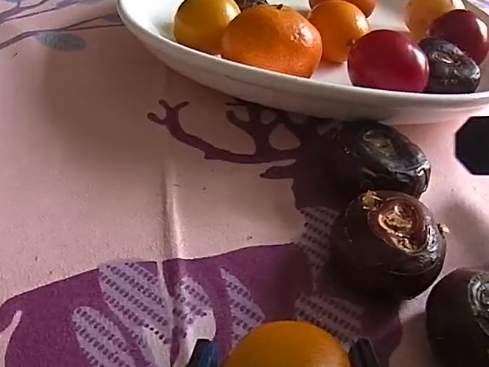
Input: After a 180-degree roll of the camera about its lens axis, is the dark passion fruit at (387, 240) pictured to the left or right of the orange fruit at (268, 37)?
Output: left
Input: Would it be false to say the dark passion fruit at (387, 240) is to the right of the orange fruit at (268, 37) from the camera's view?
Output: no
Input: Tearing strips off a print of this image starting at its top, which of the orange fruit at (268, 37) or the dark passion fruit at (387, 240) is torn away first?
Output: the orange fruit
